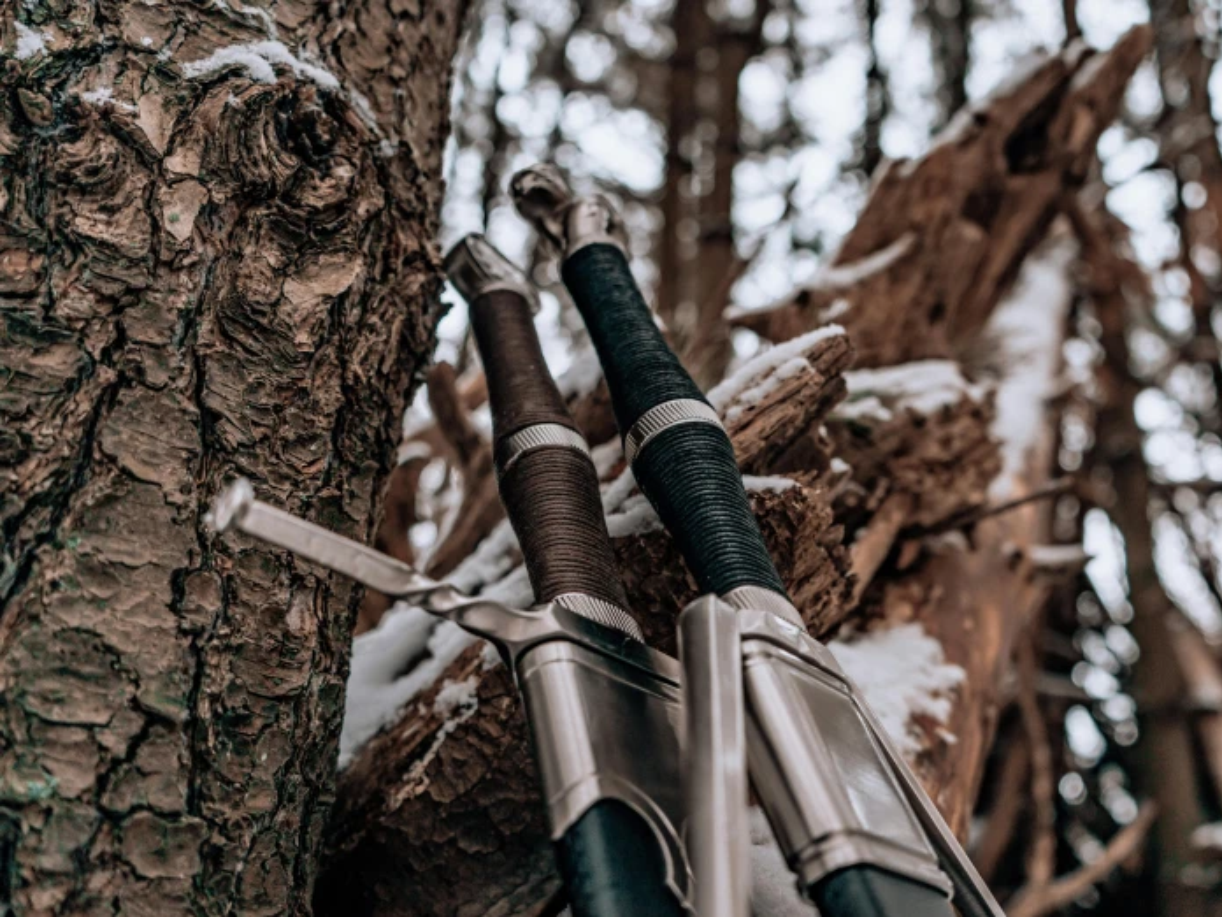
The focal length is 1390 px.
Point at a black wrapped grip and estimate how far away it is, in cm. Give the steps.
Pixel: (682, 448)
Opposite edges: (583, 248), (741, 585)
Span in pixels = sqrt((741 - 583)^2 + (585 - 248)^2) = 372 px
Real span: about 20.4 cm
Distance = focal length * real span / span in pixels = 1390 * 20.4 / 372 = 76.2 cm
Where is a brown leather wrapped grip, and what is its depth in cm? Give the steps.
Pixel: (545, 469)
Opposite edges: (492, 294), (583, 592)
Span in pixels = sqrt((583 - 492)^2 + (592 - 294)^2) = 312 px
Real span: about 17.4 cm
Distance = focal length * real span / span in pixels = 1390 * 17.4 / 312 = 77.5 cm
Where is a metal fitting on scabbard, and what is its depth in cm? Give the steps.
Pixel: (827, 765)
Opposite edges: (747, 610), (947, 895)
Span in pixels = sqrt((947 - 747)^2 + (895 - 610)^2) = 348 px
Real span: about 15.6 cm
Distance = focal length * real span / span in pixels = 1390 * 15.6 / 348 = 62.3 cm
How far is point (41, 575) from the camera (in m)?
0.634
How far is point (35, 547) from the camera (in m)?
0.639
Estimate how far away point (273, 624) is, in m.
0.702
